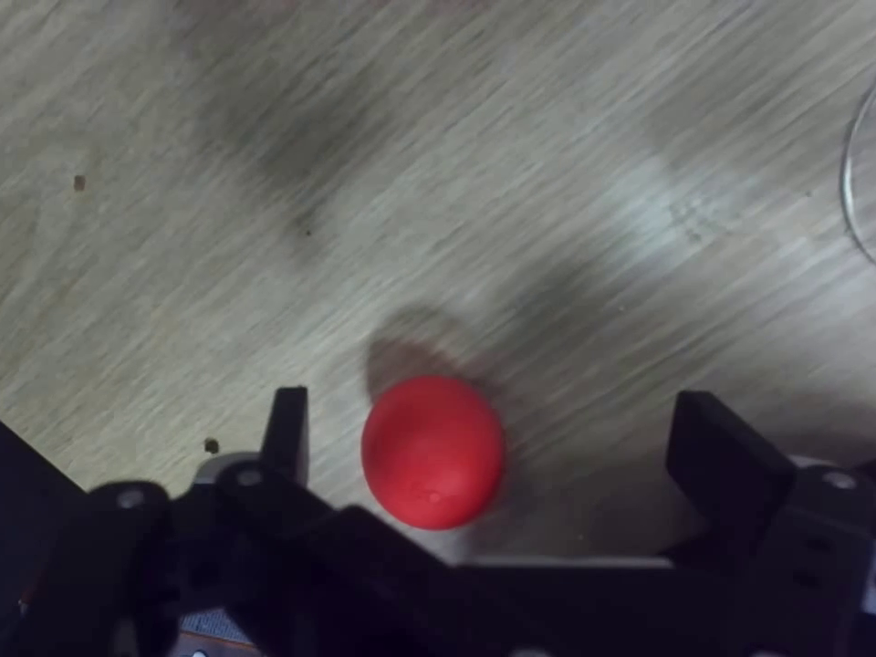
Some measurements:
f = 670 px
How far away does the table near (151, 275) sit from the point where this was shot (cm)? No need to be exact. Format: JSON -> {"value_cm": 19}
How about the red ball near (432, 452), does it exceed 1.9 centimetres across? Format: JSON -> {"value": true}
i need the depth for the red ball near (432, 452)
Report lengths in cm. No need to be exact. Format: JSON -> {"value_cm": 17}
